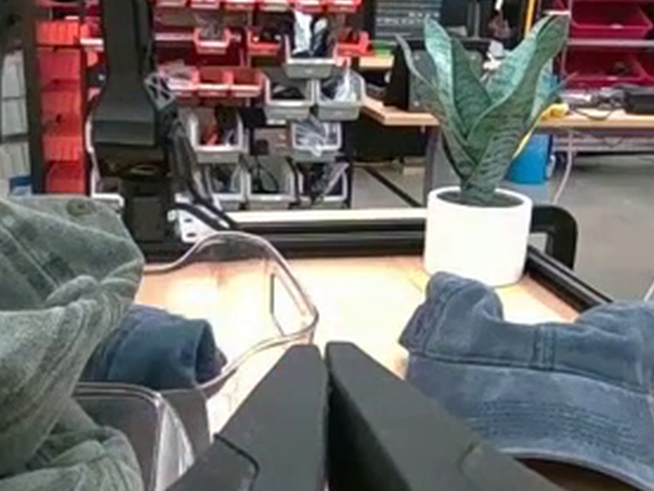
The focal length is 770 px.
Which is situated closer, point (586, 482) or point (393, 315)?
point (586, 482)

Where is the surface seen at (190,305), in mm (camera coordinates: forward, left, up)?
(643, 118, -51)

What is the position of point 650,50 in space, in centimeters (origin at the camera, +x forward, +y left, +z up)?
(372.7, -148.7, 90.6)

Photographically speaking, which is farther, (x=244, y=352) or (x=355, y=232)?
(x=355, y=232)

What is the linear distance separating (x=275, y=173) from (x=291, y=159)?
9.2cm

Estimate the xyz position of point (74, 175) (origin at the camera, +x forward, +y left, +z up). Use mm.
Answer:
(2635, 902, 248)

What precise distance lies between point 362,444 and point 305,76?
230.2 cm

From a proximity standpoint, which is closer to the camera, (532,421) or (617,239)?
(532,421)

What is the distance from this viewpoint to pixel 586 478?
0.432 metres

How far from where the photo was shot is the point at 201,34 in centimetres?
225.7

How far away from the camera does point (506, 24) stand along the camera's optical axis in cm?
383.4

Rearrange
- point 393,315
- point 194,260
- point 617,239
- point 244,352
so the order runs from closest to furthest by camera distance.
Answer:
point 244,352
point 393,315
point 194,260
point 617,239

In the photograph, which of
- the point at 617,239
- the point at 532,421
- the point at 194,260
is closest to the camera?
the point at 532,421

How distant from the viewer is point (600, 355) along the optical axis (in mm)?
475

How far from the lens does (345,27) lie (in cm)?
235.9

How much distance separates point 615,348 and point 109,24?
0.486 m

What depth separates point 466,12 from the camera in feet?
15.367

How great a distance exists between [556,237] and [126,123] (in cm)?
46.5

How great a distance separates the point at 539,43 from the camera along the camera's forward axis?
0.697 meters

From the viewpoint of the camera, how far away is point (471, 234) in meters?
0.724

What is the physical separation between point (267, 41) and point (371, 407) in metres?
2.321

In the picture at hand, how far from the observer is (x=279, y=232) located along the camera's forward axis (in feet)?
2.697

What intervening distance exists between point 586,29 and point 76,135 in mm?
2424
